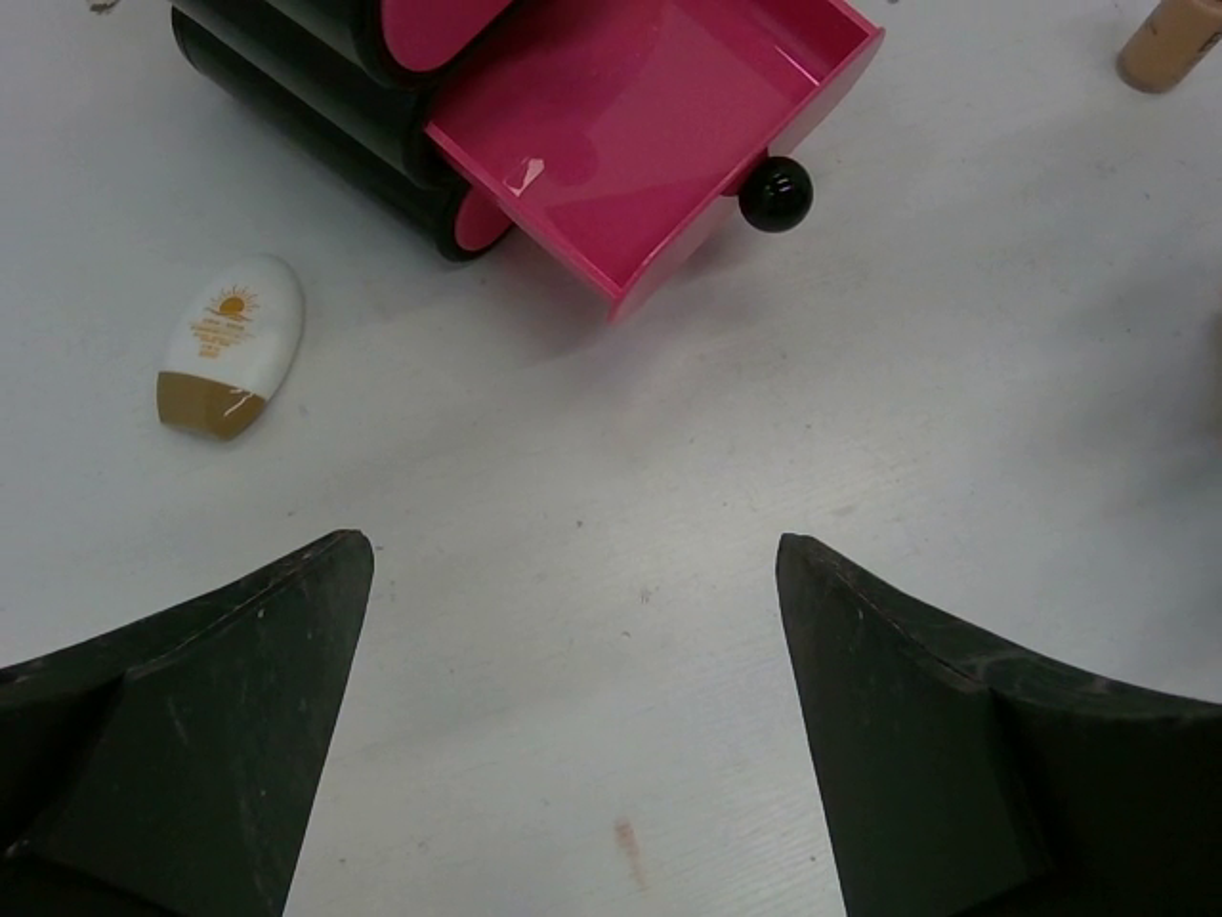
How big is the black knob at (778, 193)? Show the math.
True span: about 2.9 cm
Endpoints: (749, 223), (802, 170)
Span in the image = sqrt((802 - 749)^2 + (223 - 170)^2) = 75 px
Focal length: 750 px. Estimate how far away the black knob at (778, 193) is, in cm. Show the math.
Distance from the camera = focal length * true span / span in the image = 750 * 2.9 / 75 = 29.0 cm
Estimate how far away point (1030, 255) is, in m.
0.388
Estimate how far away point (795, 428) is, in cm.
36.5
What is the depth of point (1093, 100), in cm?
41.4
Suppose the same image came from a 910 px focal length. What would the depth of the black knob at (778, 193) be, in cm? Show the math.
Distance from the camera = focal length * true span / span in the image = 910 * 2.9 / 75 = 35.2 cm
